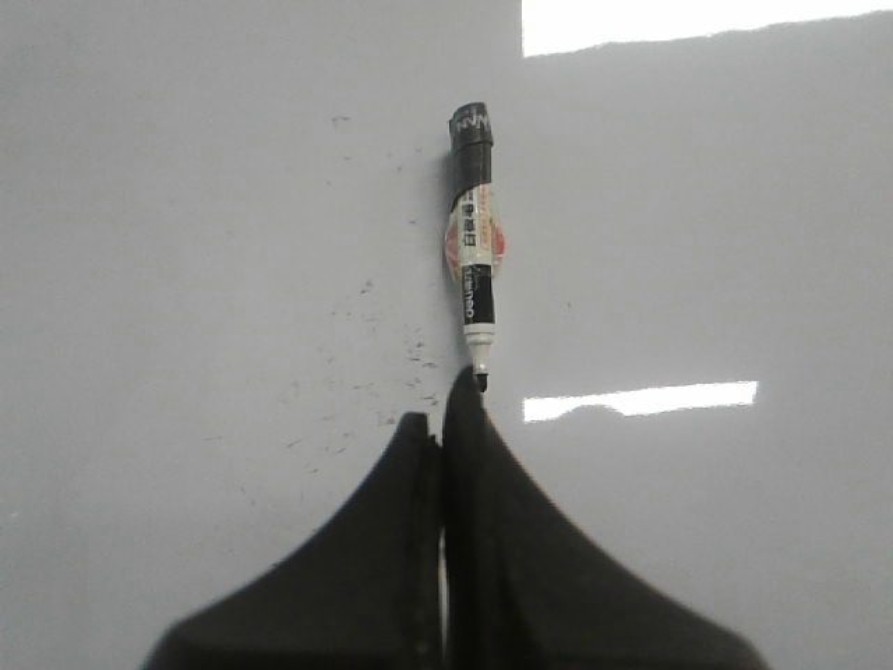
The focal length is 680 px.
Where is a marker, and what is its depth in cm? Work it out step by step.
Pixel: (472, 244)
Endpoints: (474, 102), (474, 374)
Size in the image = 374 - 102 = 272 px
Actual size ≈ 13.1 cm
Distance = focal length × actual size / size in the image = 680 × 13.1 / 272 = 32.8 cm
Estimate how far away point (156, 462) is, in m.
0.331
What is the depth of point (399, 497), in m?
0.090
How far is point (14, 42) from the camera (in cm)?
37.8
